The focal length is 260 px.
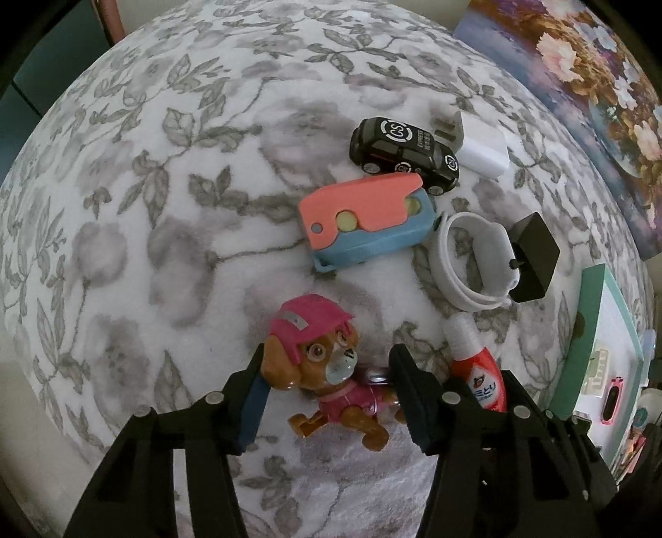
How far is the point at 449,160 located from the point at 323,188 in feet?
0.287

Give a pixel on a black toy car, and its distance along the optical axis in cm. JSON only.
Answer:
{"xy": [404, 148], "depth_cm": 12.3}

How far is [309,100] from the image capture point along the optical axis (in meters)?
0.147

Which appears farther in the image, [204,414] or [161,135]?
[161,135]

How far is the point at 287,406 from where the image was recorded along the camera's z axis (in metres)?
0.119

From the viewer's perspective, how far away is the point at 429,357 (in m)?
0.131

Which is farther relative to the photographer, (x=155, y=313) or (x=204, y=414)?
(x=155, y=313)

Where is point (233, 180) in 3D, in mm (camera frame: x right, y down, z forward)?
(-57, -61, 134)

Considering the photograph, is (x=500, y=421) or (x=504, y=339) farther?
(x=504, y=339)

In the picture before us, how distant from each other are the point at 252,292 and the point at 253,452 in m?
0.089

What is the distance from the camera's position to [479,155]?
0.137 m

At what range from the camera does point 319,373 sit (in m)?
0.092

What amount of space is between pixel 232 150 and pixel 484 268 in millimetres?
173

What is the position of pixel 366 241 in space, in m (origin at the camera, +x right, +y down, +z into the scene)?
(0.018, -0.020, 0.118)

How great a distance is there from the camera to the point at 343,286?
0.132 metres

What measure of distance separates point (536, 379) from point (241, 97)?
31.0 cm

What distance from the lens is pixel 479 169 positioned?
15.0 centimetres

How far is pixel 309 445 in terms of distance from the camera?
0.117 metres
